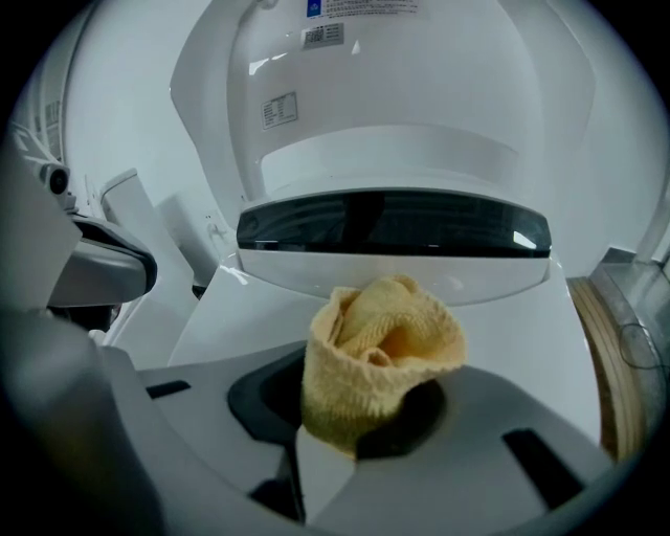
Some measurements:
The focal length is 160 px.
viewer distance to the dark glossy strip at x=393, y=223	4.0 inches.
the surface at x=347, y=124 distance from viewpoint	5.1 inches.
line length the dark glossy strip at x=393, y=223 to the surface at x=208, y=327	7.2 inches.
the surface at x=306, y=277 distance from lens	4.8 inches.
